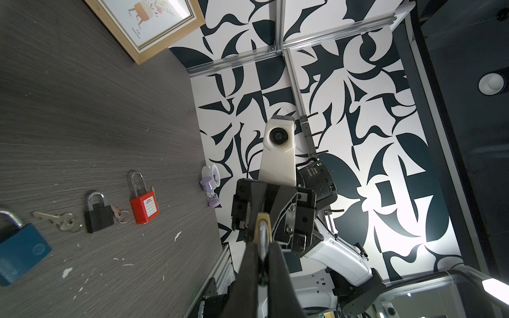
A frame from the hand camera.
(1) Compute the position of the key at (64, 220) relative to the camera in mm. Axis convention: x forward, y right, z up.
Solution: [217, -239, -78]
